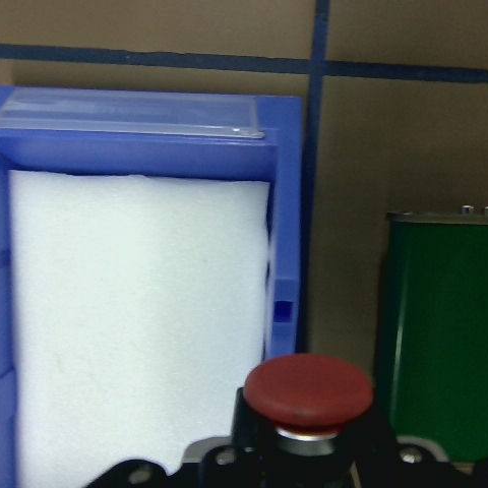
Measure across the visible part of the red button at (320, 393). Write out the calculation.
Actual span: about 3.7 cm
Endpoints: (243, 393), (372, 393)
Span in the image = 372 - 243 = 129 px
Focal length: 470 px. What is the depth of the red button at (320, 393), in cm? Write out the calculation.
Depth = focal length * actual span / span in the image = 470 * 3.7 / 129 = 13.5 cm
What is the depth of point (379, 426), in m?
0.122
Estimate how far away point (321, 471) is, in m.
0.109
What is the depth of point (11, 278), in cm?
30.4
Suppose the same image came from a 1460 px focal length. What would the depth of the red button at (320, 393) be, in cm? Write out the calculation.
Depth = focal length * actual span / span in the image = 1460 * 3.7 / 129 = 41.9 cm
